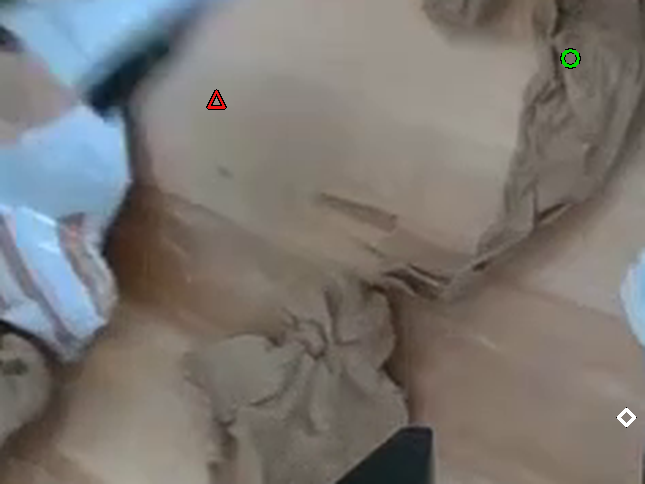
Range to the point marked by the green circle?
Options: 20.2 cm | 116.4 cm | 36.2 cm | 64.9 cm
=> 20.2 cm
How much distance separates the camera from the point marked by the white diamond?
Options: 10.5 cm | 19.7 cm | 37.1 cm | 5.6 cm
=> 19.7 cm
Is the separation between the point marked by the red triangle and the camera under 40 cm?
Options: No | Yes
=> Yes
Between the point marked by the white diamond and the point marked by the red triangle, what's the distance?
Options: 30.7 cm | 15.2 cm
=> 15.2 cm
